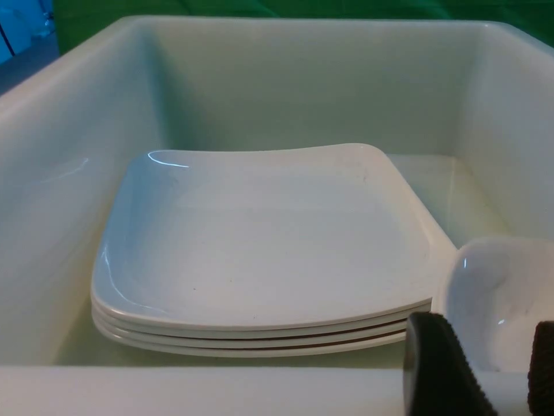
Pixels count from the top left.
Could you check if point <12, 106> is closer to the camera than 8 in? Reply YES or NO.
NO

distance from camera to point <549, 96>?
Looks like 393 mm.

